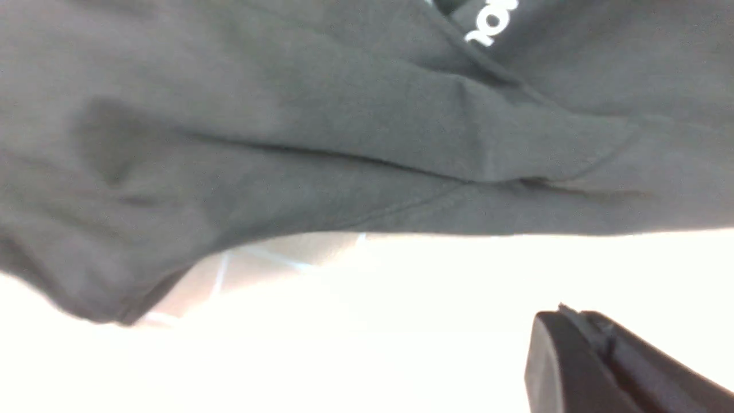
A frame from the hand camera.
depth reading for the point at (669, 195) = 0.186 meters
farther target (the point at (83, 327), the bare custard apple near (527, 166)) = not in view
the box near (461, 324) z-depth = not found
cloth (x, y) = (343, 115)
